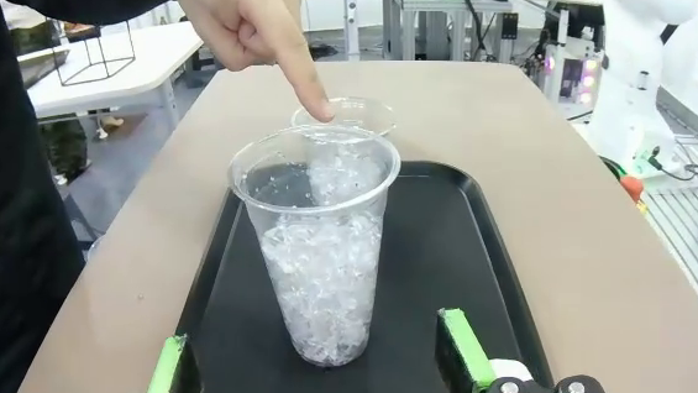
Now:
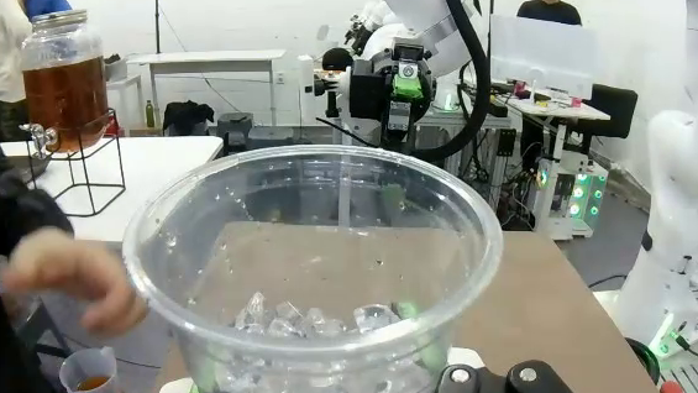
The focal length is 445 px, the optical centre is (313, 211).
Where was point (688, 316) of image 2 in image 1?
[661, 141]
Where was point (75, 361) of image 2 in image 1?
hidden
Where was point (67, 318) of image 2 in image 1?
[96, 218]
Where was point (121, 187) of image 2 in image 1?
[132, 58]
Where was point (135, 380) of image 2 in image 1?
hidden
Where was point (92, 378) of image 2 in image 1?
hidden
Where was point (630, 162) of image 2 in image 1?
hidden
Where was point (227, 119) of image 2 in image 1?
hidden
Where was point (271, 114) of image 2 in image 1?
hidden
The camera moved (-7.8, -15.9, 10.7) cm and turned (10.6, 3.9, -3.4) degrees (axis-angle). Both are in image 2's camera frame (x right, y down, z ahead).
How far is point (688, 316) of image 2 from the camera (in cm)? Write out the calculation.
Same point in image 1: (661, 141)
Lens distortion: too large to triangulate
Depth by eye ~ 58.3 cm
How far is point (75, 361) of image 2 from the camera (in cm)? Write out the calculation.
Same point in image 1: hidden, so can't triangulate
Depth by eye ~ 124.2 cm
